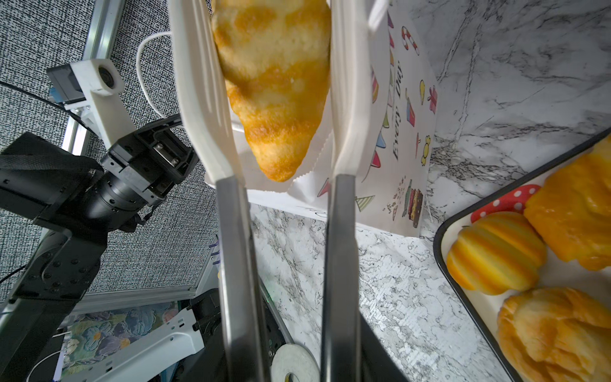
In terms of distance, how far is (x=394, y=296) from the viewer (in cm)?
31.3

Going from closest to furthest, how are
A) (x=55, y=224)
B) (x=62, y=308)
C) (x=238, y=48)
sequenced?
1. (x=238, y=48)
2. (x=55, y=224)
3. (x=62, y=308)

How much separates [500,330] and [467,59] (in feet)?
1.055

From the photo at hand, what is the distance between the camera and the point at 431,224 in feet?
0.981

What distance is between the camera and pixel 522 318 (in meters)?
0.192

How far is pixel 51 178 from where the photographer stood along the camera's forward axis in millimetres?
219

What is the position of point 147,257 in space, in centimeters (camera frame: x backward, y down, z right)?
(-64.4, 20.9, -44.8)

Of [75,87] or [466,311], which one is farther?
[466,311]

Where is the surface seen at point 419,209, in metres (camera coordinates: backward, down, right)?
(-0.294, 0.033, 0.170)

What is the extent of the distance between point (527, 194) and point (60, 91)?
48.5cm

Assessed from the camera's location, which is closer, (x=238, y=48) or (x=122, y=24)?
(x=238, y=48)

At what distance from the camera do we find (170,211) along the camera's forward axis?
2.047 ft

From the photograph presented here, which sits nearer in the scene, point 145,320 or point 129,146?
point 129,146

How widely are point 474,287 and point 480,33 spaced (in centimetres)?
32.0

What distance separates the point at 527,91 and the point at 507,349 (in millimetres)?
266

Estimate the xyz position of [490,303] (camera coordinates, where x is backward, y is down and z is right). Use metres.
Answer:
(-0.239, 0.126, 0.218)

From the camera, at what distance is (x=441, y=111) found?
315 millimetres

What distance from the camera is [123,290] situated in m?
0.645

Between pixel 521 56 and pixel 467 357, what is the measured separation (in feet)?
1.141

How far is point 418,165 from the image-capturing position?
0.884 ft

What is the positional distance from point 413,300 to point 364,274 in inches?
3.04

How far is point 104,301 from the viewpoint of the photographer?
23.49 inches

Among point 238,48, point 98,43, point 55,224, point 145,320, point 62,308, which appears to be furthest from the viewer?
point 145,320
